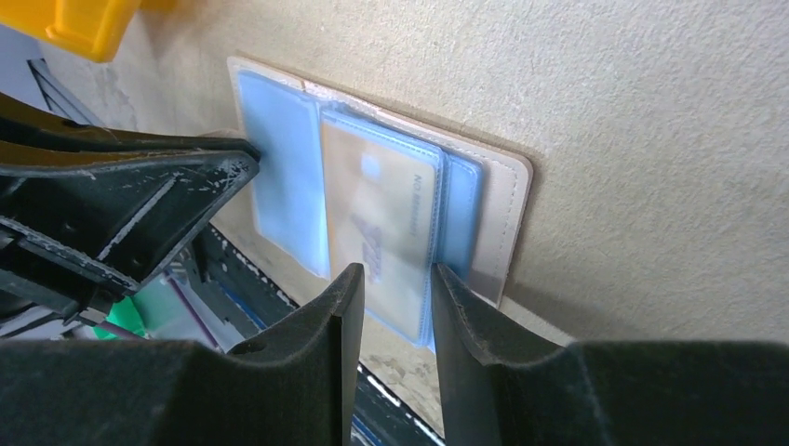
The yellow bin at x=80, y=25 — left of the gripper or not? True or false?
true
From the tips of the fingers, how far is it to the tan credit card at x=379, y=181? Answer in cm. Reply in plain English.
Straight-line range from the fingertips to the tan credit card at x=379, y=181: 4 centimetres.
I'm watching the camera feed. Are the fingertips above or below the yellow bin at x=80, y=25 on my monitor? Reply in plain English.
The fingertips appear below the yellow bin at x=80, y=25 in the photo.
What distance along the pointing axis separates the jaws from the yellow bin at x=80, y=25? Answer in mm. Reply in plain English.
Depth-wise, along the approach, the yellow bin at x=80, y=25 lies in front of the fingers by 134 millimetres.
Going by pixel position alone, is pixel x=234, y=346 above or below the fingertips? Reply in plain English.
In the photo, pixel x=234, y=346 is below the fingertips.
